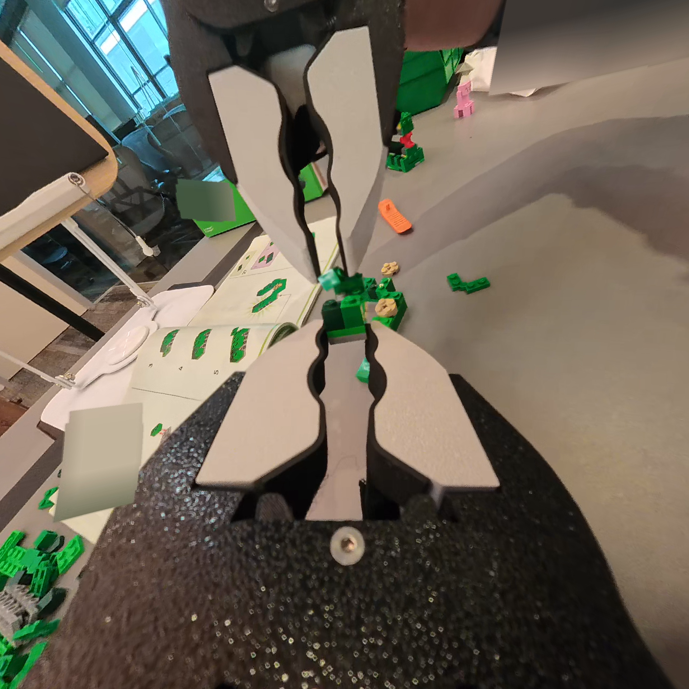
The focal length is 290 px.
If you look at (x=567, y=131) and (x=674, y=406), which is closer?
(x=674, y=406)

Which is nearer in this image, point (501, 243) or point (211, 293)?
point (501, 243)

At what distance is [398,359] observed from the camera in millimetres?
101

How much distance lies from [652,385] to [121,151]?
4226 mm

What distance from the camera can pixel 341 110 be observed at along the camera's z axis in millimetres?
117

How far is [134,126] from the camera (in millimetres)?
4477

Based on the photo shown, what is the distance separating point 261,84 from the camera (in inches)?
4.59

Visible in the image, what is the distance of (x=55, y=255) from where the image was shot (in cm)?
289.4

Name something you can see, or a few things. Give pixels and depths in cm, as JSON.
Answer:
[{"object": "narrow grey-and-green plate assembly", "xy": [345, 317], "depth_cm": 11.5}, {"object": "small brick", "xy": [327, 281], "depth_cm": 14.1}, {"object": "orange brick separator", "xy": [395, 218], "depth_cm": 31.5}]

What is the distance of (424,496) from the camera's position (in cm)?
6.0

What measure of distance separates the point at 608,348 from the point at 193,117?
0.226 m

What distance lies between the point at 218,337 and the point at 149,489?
21.7 centimetres

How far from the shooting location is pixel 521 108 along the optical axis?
378 millimetres

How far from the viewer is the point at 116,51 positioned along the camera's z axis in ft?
14.113

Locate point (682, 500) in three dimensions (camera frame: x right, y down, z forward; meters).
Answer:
(0.127, 0.058, 0.108)

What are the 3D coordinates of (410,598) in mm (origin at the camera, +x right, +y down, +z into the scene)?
(10, 38, 44)

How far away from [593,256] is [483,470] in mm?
203

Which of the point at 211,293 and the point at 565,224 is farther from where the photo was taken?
the point at 211,293
